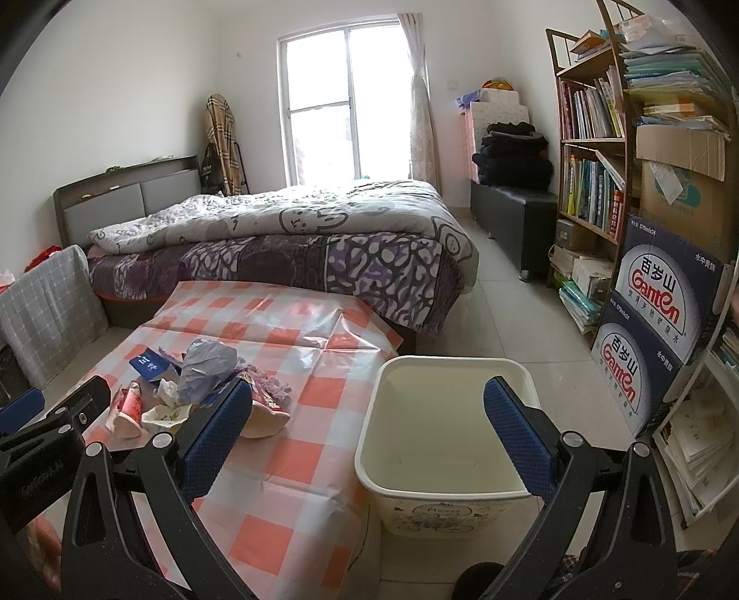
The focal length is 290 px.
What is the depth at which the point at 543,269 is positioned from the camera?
1.138 metres

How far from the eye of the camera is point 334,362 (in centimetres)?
42.9

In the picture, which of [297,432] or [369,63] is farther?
[369,63]

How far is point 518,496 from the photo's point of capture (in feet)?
0.679

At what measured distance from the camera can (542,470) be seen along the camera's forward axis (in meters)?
0.061

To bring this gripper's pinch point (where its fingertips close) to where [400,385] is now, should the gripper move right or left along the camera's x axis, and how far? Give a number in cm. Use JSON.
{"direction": "right", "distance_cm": 4.7}

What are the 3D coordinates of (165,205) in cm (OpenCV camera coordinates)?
(-166.8, -79.6, 178.2)

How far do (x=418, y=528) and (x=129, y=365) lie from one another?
613 millimetres

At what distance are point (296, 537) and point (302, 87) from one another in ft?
10.436

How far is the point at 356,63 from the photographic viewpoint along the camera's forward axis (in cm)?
201.3

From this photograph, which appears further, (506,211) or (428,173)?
(428,173)

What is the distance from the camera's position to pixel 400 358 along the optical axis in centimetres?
42.0

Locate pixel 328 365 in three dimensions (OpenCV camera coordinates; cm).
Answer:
(-6.3, 9.5, 42.3)

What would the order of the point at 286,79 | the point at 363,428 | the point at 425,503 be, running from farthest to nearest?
the point at 286,79 → the point at 363,428 → the point at 425,503

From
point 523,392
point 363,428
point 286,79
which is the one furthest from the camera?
point 286,79

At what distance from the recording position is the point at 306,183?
271.4 centimetres

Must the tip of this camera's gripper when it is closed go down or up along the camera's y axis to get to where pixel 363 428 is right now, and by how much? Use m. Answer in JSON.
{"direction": "down", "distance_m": 0.110}

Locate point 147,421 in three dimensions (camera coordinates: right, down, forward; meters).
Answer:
(-0.290, 0.155, 0.263)

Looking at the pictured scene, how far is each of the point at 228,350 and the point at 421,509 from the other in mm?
333

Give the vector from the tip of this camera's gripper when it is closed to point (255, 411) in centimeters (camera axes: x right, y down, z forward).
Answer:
(-12.9, 8.5, 15.6)

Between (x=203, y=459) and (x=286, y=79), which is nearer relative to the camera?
(x=203, y=459)

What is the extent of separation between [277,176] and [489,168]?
6.776 ft

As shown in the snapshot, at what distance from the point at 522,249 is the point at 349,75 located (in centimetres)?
231.8

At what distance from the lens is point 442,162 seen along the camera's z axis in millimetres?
2279

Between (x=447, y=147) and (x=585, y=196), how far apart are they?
171.0 cm

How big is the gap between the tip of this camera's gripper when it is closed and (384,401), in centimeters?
28.8

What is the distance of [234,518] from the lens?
20.3 cm
